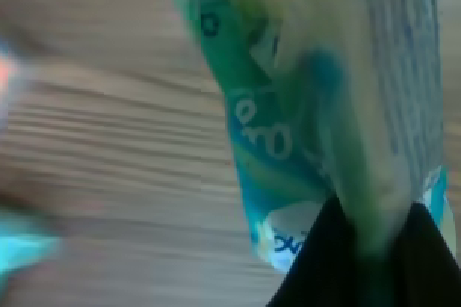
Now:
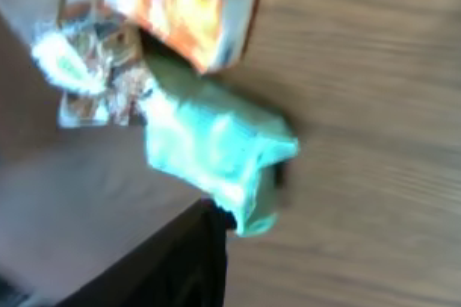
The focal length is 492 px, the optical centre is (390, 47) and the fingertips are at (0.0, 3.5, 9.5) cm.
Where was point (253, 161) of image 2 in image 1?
out of view
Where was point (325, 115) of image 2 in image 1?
[89, 206]
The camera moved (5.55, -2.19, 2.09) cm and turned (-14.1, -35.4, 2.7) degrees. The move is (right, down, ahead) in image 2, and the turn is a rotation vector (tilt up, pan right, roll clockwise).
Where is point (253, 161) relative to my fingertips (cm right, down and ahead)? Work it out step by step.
Same point in image 1: out of view, so can't triangulate
Estimated depth: about 24.4 cm
Right of the camera = (x - centre x) * depth / focal length = (253 - 390) * 24.4 / 492 = -6.8 cm
Down from the camera = (y - centre y) * depth / focal length = (161 - 47) * 24.4 / 492 = 5.7 cm
From the fingertips = (right, down, depth) - fingertips = (-6.8, 5.7, 24.4) - (0.0, 3.5, 9.5) = (-6.8, 2.2, 14.9) cm
Would the fingertips close on that exact spot? no
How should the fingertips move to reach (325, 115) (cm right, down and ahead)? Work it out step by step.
Same point in image 1: (89, 206)
Lens distortion: small
Without the rotation = (89, 206) rotated by (14.1, 35.4, -2.7) degrees = (433, 69)
Parallax in x = 433 - 325 = 108 px
Pixels from centre = 433 - 390 = 43 px
Depth = (focal length * move right - pixels from centre * move ahead) / parallax = (492 * 5.55 - 43 * 2.09) / 108 = (2730.6 - 89.87) / 108 = 2640.73 / 108 = 24.5 cm
Right of the camera = (x - centre x) * depth / focal length = (325 - 390) * 24.5 / 492 = -3.2 cm
Down from the camera = (y - centre y) * depth / focal length = (115 - 47) * 24.5 / 492 = 3.4 cm
From the fingertips = (right, down, depth) - fingertips = (-3.2, 3.4, 24.5) - (0.0, 3.5, 9.5) = (-3.2, -0.1, 15.0) cm
Would the fingertips close on that exact spot? no
